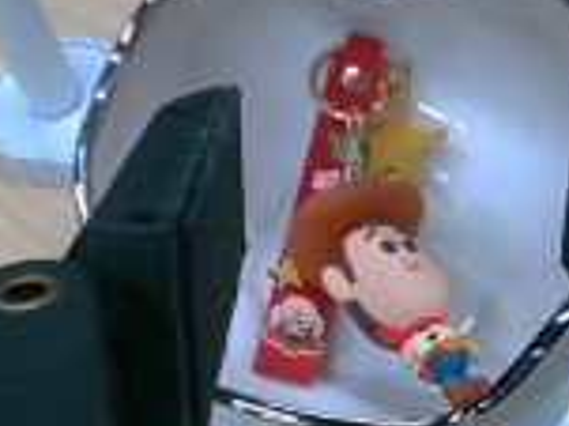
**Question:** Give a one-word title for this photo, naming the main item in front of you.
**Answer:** Keychain

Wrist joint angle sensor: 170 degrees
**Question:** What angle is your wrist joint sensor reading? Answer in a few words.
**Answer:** 170 degrees

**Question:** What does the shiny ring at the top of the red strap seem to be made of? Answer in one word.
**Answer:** Metal

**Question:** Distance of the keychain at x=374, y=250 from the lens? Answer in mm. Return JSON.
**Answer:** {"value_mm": 207}

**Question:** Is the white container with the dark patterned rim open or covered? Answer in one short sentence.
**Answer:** The white container is open at the top.

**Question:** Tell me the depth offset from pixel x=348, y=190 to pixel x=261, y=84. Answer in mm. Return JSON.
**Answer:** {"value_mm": 33}

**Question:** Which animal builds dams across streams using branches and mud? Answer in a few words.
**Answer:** The beaver

